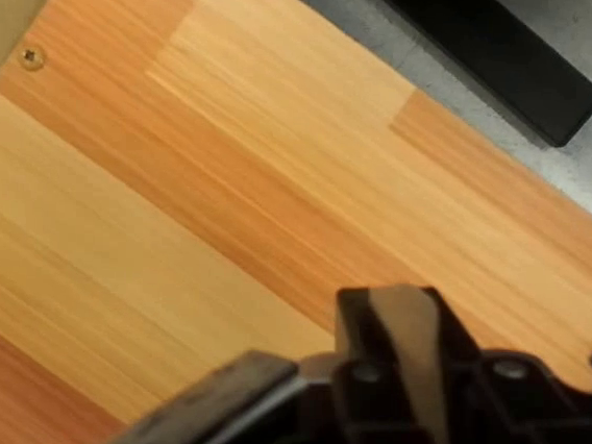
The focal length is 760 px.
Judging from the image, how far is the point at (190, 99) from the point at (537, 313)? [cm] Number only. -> 12.7
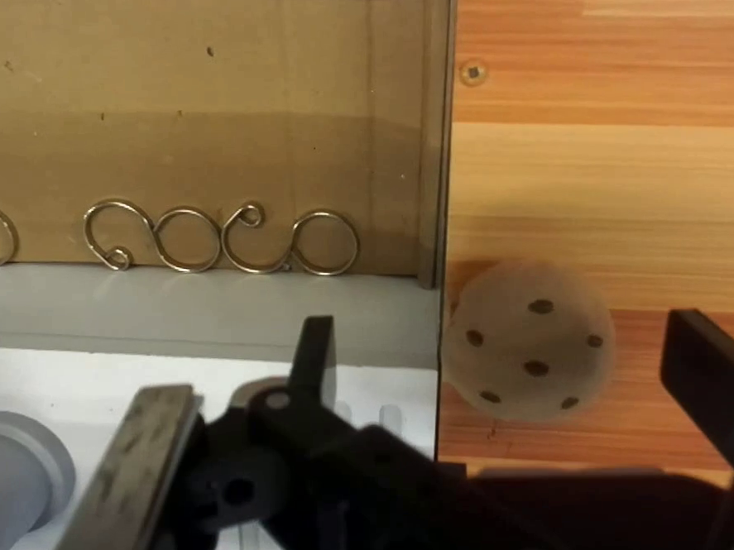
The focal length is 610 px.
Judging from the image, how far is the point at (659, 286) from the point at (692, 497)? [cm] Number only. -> 12.3
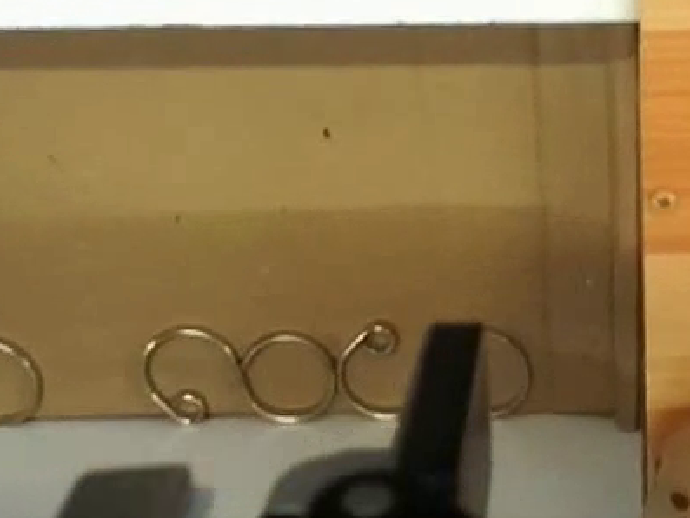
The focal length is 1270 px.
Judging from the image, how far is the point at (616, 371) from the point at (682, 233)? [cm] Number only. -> 12.2
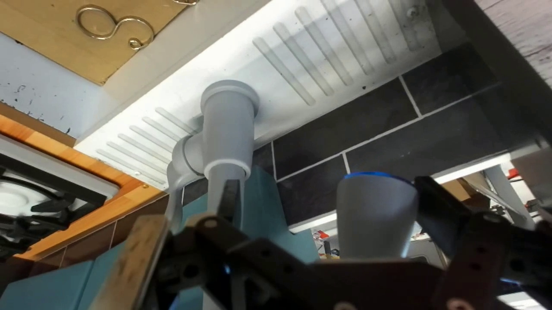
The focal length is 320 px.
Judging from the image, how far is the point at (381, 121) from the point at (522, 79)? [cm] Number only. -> 14.4
